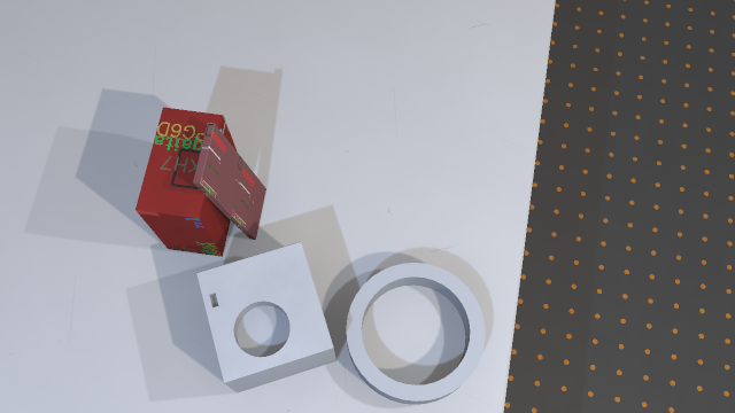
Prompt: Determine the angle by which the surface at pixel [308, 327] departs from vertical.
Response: 90 deg

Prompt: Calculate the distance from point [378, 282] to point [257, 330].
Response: 9.2 cm

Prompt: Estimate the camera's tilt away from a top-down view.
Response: 20 deg

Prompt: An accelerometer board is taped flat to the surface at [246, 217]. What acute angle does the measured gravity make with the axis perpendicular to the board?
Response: 79 deg

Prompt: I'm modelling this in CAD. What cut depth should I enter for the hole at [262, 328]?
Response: 1.3 cm

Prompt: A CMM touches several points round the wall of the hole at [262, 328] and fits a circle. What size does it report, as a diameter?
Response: 3.7 cm

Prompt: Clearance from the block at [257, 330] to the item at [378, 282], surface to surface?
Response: 1.0 cm

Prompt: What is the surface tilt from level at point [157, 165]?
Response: 0 deg

